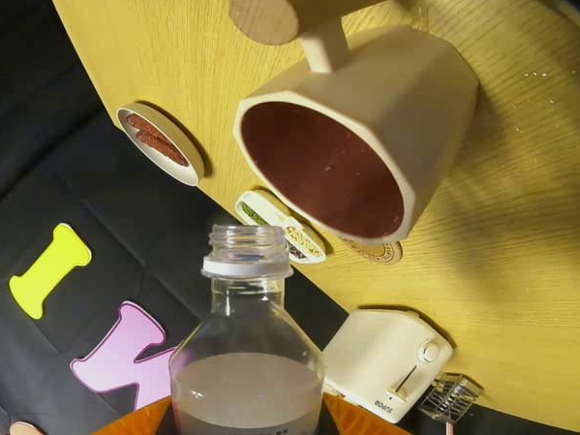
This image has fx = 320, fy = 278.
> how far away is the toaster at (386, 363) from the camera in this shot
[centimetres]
It's 35.0 centimetres away.
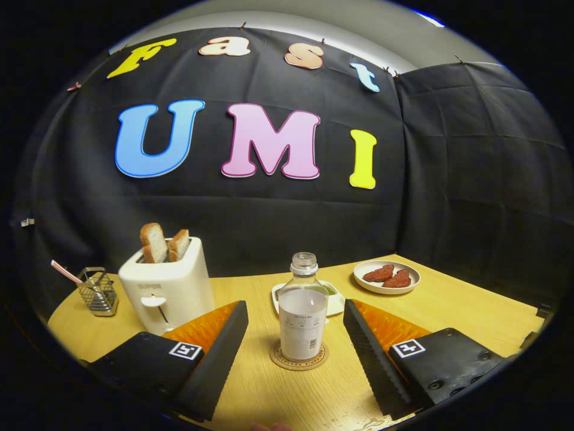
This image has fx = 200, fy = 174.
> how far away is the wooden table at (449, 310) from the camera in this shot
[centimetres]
It's 26.8 centimetres away.
